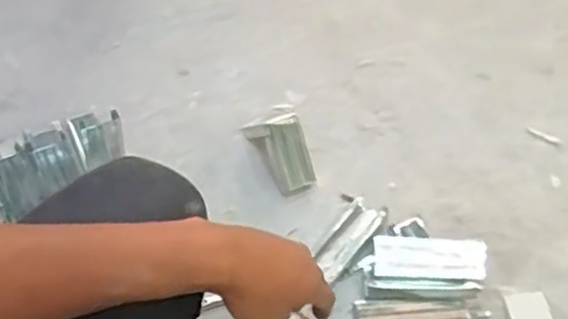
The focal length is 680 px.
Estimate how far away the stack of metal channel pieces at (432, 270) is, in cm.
86.8
